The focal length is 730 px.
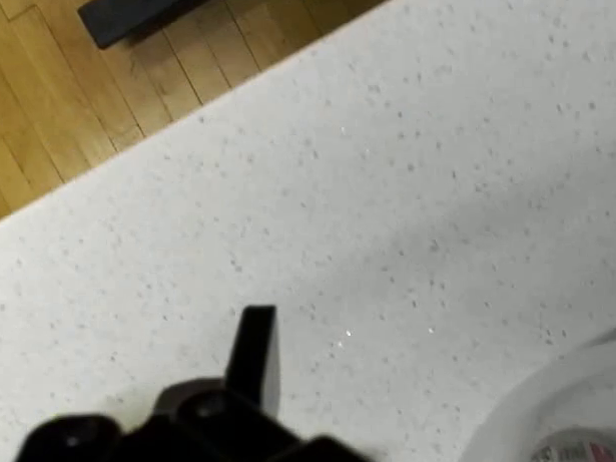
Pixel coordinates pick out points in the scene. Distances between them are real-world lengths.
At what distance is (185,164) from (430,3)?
0.464 feet

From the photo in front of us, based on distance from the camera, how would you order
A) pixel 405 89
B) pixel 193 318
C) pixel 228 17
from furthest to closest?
pixel 228 17 → pixel 193 318 → pixel 405 89

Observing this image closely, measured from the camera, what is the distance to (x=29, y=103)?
1.35 m

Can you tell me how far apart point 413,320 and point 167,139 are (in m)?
0.15

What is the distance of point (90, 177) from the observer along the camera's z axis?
384mm

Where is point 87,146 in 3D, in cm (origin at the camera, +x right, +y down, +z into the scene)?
(-39.8, -15.2, 135.6)

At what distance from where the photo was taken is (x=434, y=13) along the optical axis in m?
0.34

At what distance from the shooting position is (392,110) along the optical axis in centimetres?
35.1

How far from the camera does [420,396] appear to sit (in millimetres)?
372

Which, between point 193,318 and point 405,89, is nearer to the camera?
point 405,89

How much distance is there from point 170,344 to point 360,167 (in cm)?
13.6

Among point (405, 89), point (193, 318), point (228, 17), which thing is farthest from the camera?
point (228, 17)

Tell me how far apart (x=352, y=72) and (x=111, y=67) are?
1.05 m

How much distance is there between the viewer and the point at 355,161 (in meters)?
0.36

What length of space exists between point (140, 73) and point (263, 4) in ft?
0.82

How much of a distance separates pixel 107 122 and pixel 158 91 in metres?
0.11

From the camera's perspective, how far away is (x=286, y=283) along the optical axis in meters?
0.37

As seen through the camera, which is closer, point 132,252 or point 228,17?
point 132,252

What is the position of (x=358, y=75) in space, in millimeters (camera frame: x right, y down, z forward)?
(24, -74, 351)

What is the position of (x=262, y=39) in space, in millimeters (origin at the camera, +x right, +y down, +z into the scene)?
(-76, -326, 1271)

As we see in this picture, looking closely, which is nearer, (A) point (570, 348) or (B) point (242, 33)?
(A) point (570, 348)

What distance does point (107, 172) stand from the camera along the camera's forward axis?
382mm

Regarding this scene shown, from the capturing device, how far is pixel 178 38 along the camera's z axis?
128.8 cm
